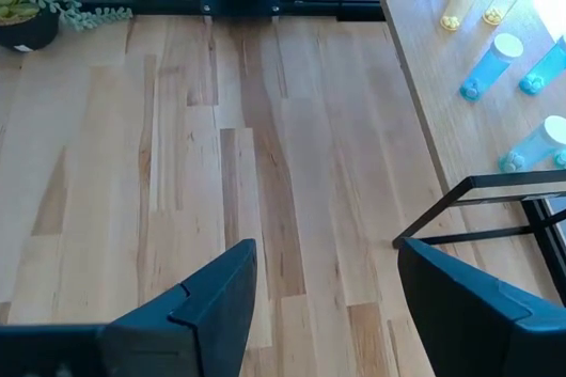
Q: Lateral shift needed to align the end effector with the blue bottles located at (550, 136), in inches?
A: Should be 7.1 inches to the right.
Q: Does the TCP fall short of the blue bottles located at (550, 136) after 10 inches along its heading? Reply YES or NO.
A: NO
